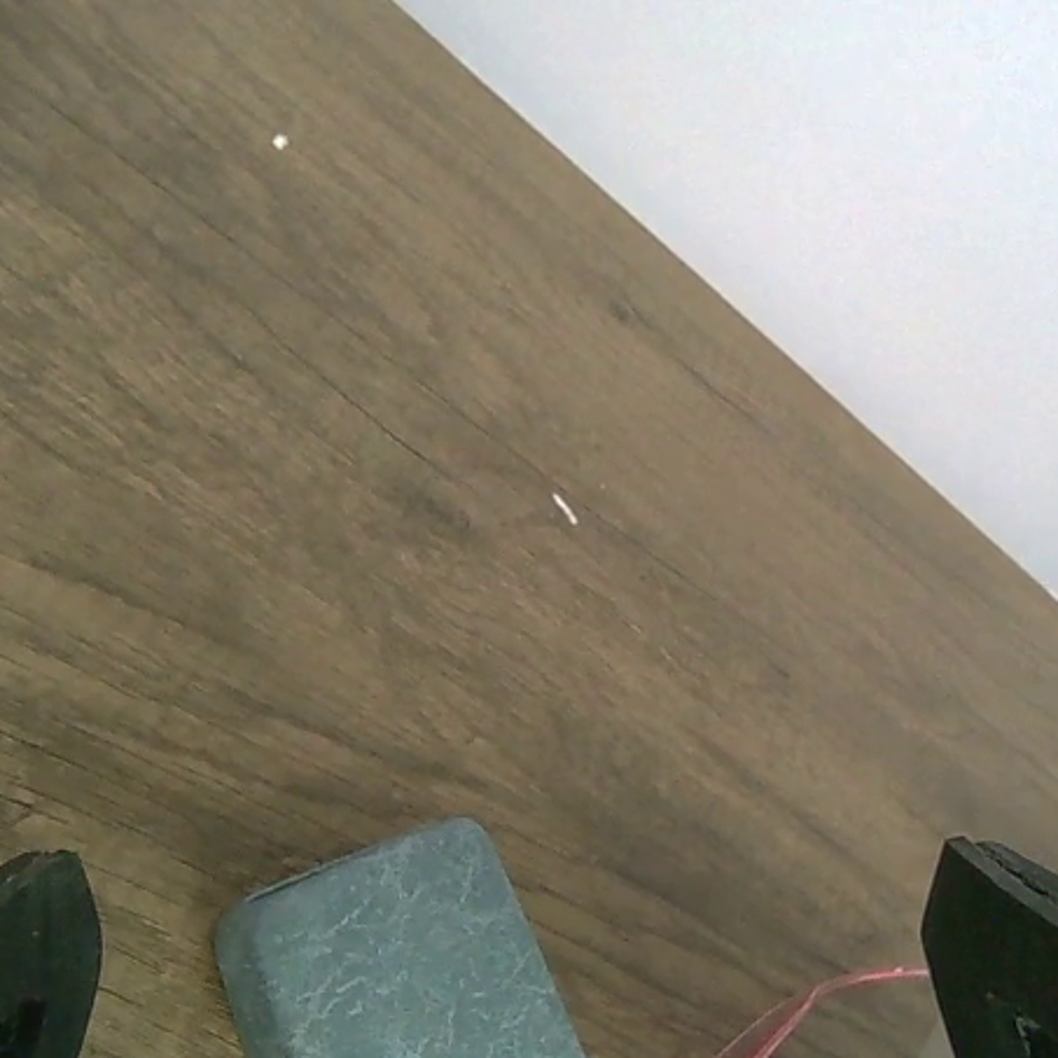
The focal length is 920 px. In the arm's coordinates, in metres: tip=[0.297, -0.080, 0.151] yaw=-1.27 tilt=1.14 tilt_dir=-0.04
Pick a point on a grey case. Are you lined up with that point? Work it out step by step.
Grey case: at (386, 975)
Going straight down, the gripper lands at: (119, 1045)
Gap right in the picture ≈ 0.043 m
Gap up in the picture ≈ 0.014 m
Picture right, in the arm's axes = (cos(yaw), sin(yaw)) = (cos(-1.27), sin(-1.27)) = (0.296, -0.955)
Picture up, in the arm's axes = (-sin(yaw), cos(yaw)) = (0.955, 0.296)
Move = gap right × picture right + gap up × picture up = 0.043 × (0.296, -0.955) + 0.014 × (0.955, 0.296) = (0.026, -0.037) m
New position = tip + move = (0.297, -0.080) + (0.026, -0.037) = (0.323, -0.117) m
Length of the move = √(0.026² + (-0.037)²) = 0.045 m
Lined up (within 0.02 m)? 0.045 ≥ 0.02, so no
